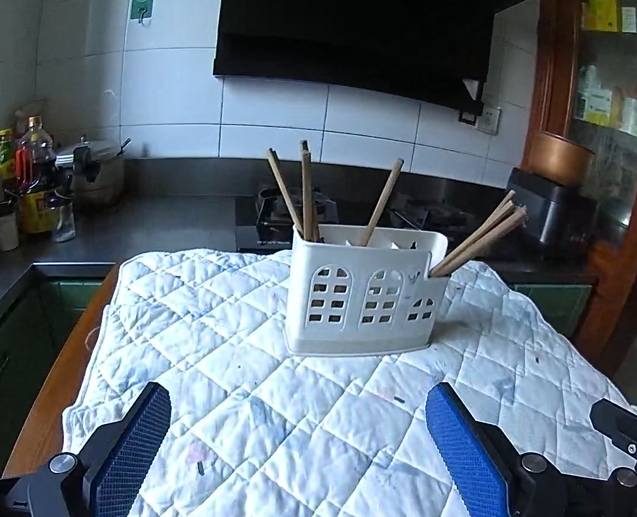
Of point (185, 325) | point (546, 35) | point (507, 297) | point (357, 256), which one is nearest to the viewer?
point (357, 256)

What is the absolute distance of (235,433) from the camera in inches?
11.92

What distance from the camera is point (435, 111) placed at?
118.4 cm

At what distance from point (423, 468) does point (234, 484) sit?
0.556ft

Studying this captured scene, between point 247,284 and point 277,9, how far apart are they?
812 mm

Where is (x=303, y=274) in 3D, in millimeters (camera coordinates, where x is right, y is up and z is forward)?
(-16, -17, 385)

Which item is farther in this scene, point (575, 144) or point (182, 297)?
point (575, 144)

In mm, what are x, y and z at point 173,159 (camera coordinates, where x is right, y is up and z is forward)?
(-443, 313, 1048)

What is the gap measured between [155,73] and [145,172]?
1.045ft

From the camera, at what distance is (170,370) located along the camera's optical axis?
36.8 centimetres

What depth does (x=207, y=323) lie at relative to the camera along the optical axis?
0.462 meters

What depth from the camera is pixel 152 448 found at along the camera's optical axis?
0.088 m

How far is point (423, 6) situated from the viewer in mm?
931

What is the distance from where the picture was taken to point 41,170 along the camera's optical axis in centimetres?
65.5

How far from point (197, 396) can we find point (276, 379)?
88mm

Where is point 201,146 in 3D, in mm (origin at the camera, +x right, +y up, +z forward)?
(-360, 356, 1081)

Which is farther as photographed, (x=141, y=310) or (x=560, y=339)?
(x=560, y=339)

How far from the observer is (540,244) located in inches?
38.39

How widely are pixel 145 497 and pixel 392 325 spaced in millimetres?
327

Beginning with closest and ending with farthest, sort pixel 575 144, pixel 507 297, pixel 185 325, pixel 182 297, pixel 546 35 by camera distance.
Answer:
pixel 185 325, pixel 182 297, pixel 507 297, pixel 575 144, pixel 546 35

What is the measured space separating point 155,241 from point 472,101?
110.3cm

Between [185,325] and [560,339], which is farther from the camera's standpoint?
[560,339]

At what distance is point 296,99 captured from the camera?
1.085m
